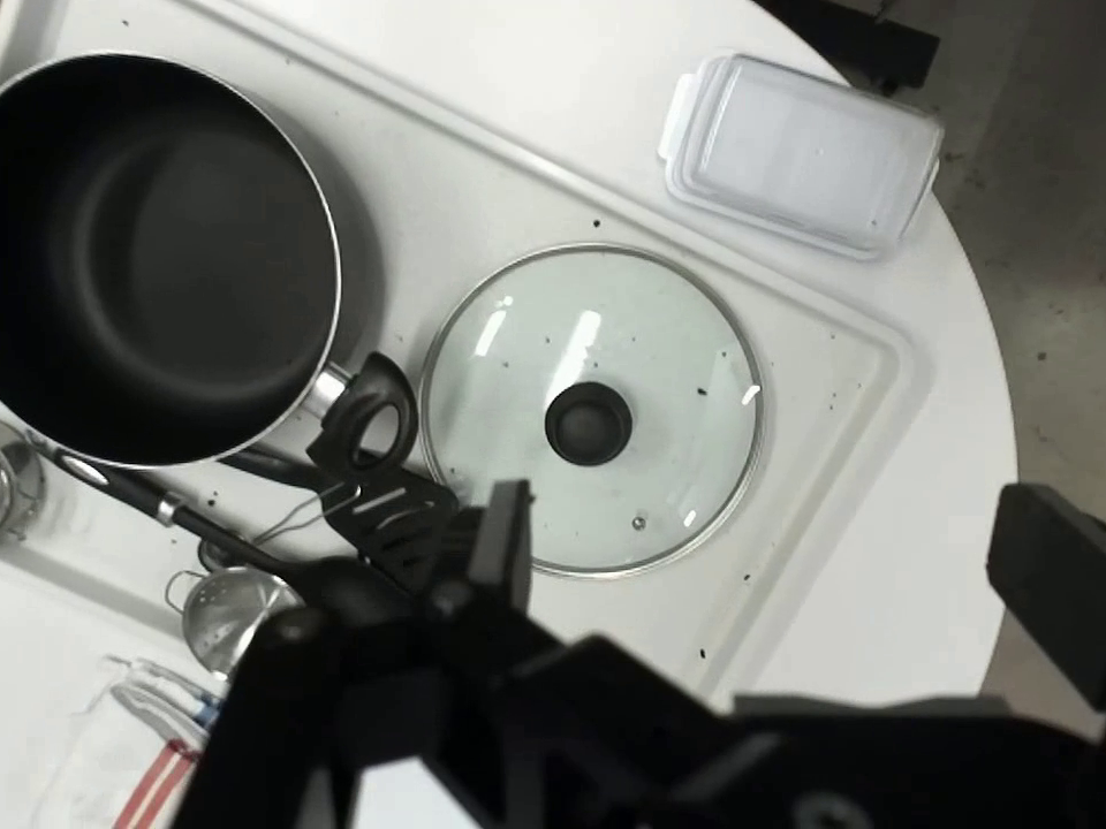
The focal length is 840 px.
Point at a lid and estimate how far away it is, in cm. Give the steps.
Pixel: (599, 327)
Edge pixels: (478, 288), (715, 524)
Apparent size = √((715 − 478)² + (524 − 288)²) = 334 px
Real size ≈ 24.3 cm
Depth = focal length × real size / apparent size = 840 × 24.3 / 334 = 61.1 cm
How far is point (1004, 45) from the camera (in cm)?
123.5
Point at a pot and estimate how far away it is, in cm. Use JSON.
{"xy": [149, 253], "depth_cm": 61.3}
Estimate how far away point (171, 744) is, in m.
0.688
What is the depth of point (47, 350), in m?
0.593
